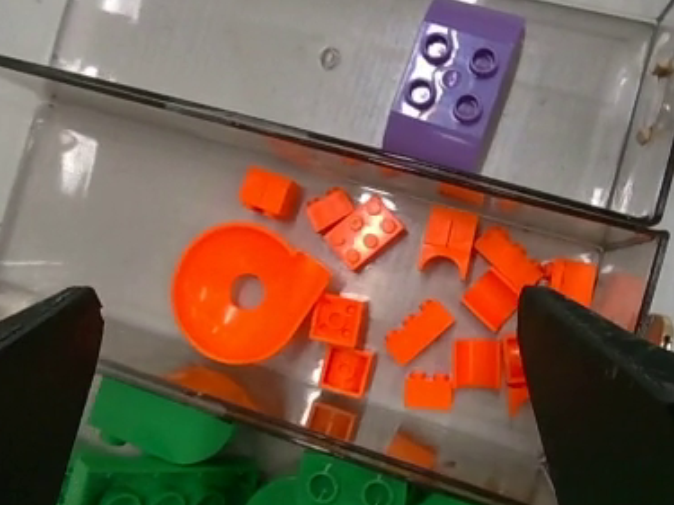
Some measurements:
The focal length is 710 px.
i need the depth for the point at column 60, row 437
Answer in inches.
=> 5.2
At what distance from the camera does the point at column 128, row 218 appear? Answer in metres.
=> 0.267
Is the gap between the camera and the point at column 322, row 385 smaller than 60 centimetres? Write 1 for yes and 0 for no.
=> 1
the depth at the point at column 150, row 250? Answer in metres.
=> 0.265
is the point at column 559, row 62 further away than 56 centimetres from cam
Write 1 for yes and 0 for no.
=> 0
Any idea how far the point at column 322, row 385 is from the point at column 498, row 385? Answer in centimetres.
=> 5.9
